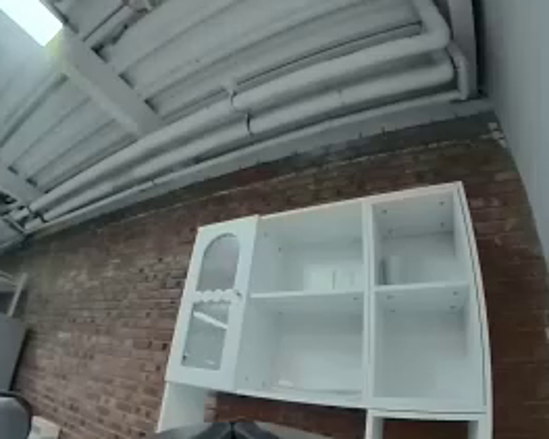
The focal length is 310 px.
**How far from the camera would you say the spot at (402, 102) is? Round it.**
It's 145 cm away.

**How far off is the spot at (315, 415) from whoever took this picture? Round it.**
Maybe 102 cm.

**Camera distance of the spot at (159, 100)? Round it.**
Roughly 199 cm from the viewpoint.

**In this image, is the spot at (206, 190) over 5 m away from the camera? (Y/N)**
N

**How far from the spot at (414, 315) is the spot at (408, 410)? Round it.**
Somewhere around 40 cm.

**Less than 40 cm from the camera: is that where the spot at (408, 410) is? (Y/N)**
N

